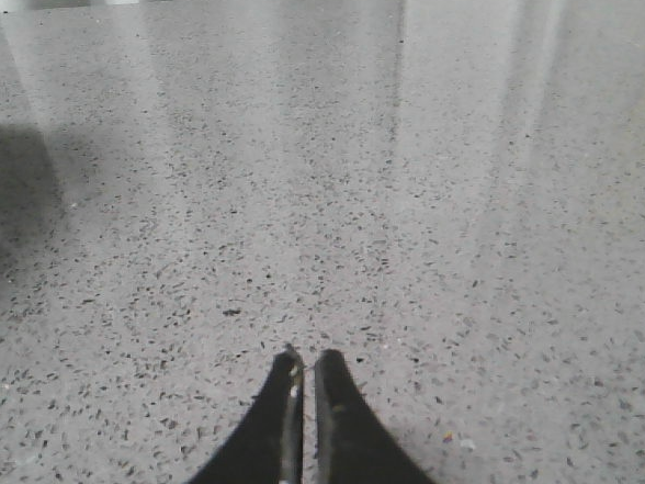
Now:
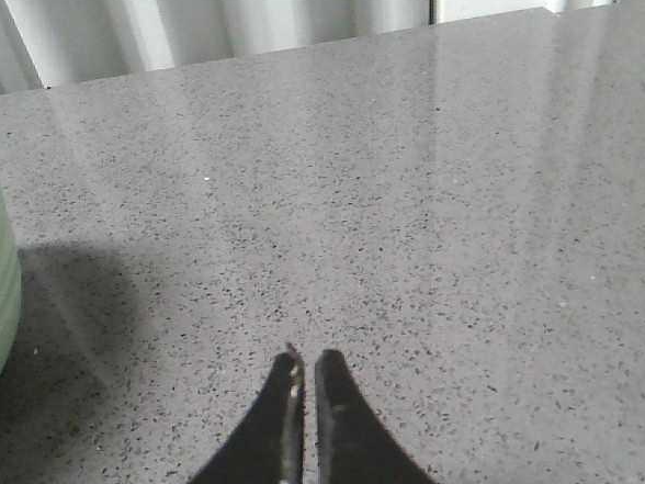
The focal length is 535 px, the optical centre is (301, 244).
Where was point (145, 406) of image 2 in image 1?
[68, 249]
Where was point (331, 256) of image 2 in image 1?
[283, 142]
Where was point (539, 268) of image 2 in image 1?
[490, 155]
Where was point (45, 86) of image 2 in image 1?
[1, 10]
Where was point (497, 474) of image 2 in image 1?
[433, 304]
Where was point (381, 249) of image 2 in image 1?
[334, 138]
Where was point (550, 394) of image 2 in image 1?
[492, 245]
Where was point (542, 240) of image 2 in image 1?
[495, 136]
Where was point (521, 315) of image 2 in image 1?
[469, 188]
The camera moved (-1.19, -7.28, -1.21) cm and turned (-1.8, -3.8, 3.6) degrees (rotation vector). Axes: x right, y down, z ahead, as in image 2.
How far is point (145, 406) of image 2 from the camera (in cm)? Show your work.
Same point in image 1: (68, 249)
Lens distortion: small
With the camera's turn undone = (68, 249) rotated by (1.8, 3.8, -3.6) degrees = (109, 245)
Parallax in y = 245 - 406 = -161 px
Pixels from centre = 245 - 244 = 1 px
Depth = (focal length * move down - pixels from centre * move ahead) / parallax = (535 * (-7.28) - 1 * (-1.21)) / (-161) = (-3894.8 - (-1.21)) / (-161) = -3893.59 / (-161) = 24.2 cm
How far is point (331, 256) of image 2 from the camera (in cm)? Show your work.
Same point in image 1: (283, 142)
Lens distortion: small
With the camera's turn undone = (283, 142) rotated by (1.8, 3.8, -3.6) degrees = (312, 125)
Parallax in y = 125 - 256 = -131 px
Pixels from centre = 125 - 244 = -119 px
Depth = (focal length * move down - pixels from centre * move ahead) / parallax = (535 * (-7.28) - (-119) * (-1.21)) / (-131) = (-3894.8 - 143.99) / (-131) = -4038.79 / (-131) = 30.8 cm
